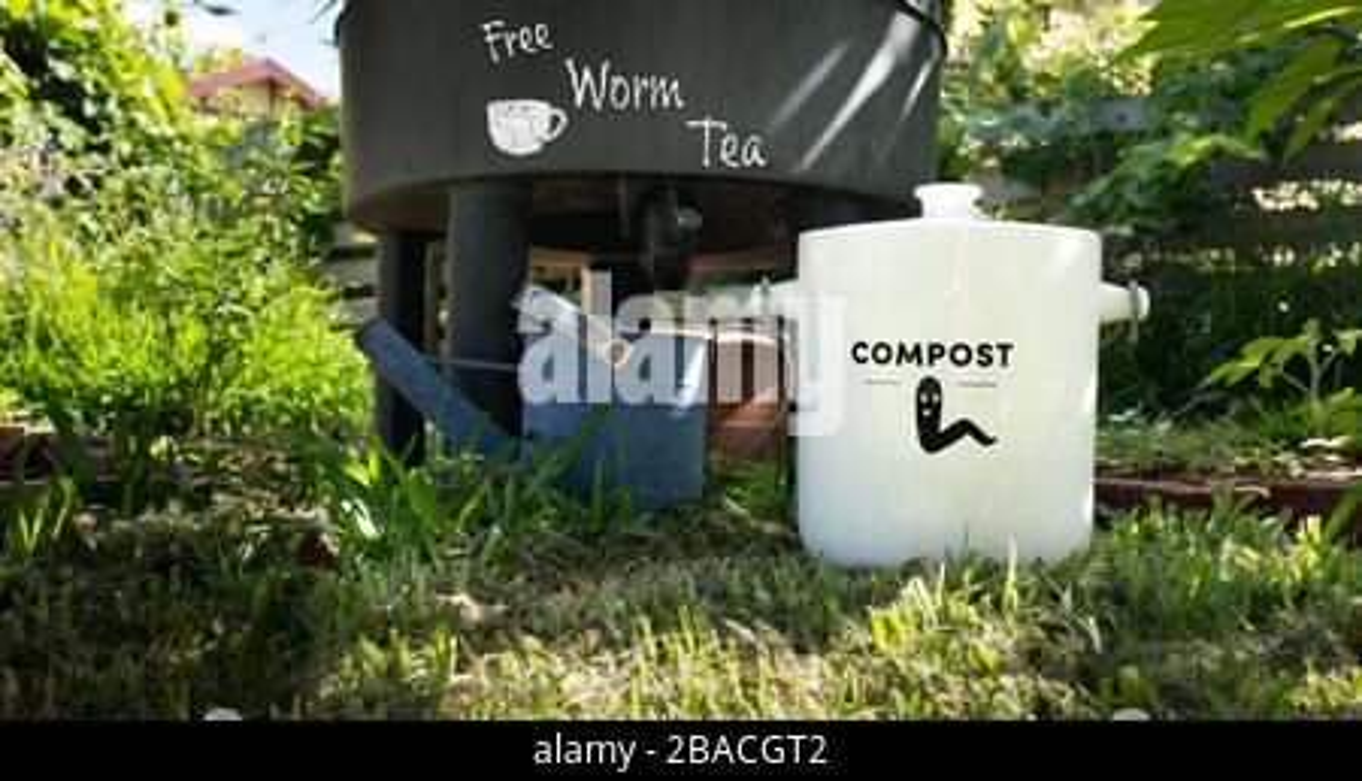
- Distance between the black spigot tap seen at x=670, y=240 and the white compost bucket seen at x=948, y=385 please
[a] 0.69 meters [b] 0.34 meters
- [b]
- what depth is the black spigot tap at
[a] 0.47 meters [b] 1.61 meters [c] 0.87 meters
- [b]
- Work out which of the white compost bucket and the metal watering can is closer to the camera.
[a] the metal watering can [b] the white compost bucket
- [b]
- Quick one: depth of pixel x=900, y=349?
[a] 2.88 meters [b] 1.37 meters
- [b]
